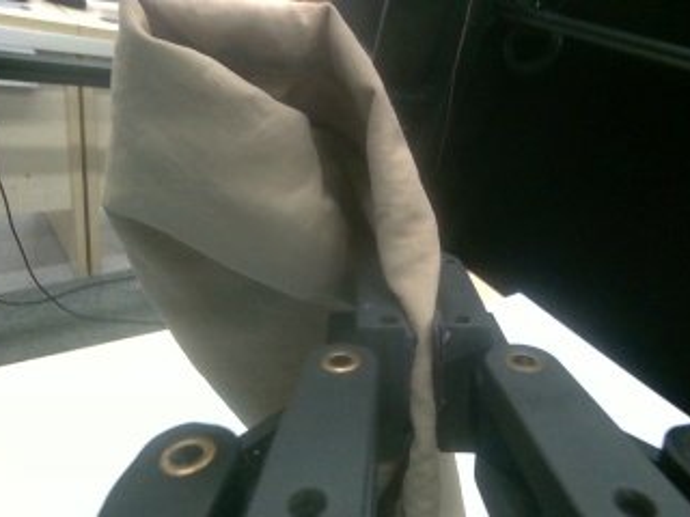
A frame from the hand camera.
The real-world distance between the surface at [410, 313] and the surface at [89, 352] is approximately 41.2 centimeters.
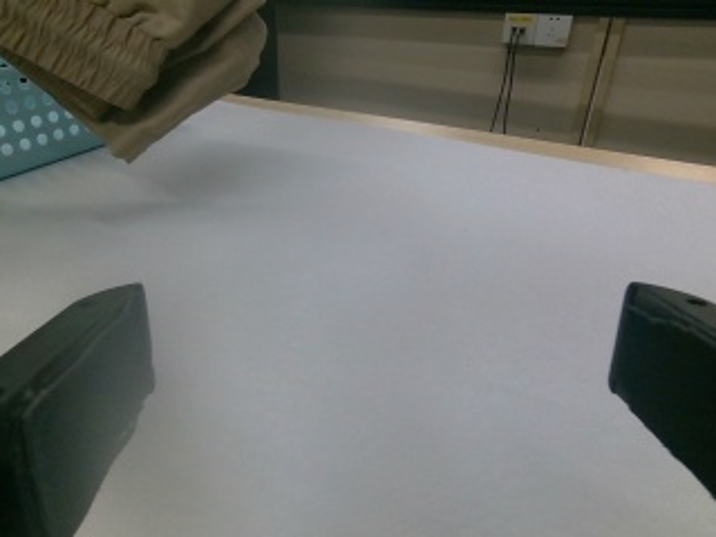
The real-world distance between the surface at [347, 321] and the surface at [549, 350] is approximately 9.3 centimeters.
